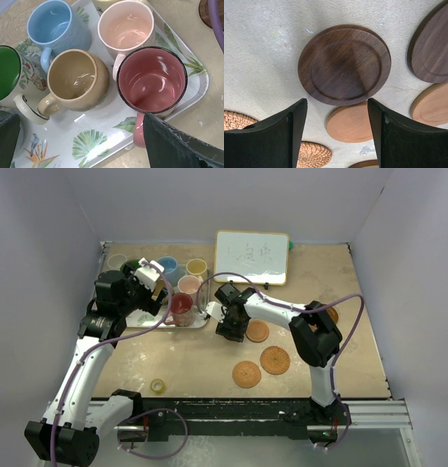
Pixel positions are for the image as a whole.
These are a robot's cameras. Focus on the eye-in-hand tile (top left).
Which is nearer in depth, the spot at (217,156) or the leaf-patterned tray seen at (57,141)?
The spot at (217,156)
I'm trying to figure out if the spot at (181,72) or the spot at (104,149) is closer to the camera. Which?
The spot at (181,72)
Next: the spot at (84,138) or the spot at (171,154), which is closer to the camera?
The spot at (171,154)
What's the camera depth reading for the spot at (55,13) (mm)?
416 mm
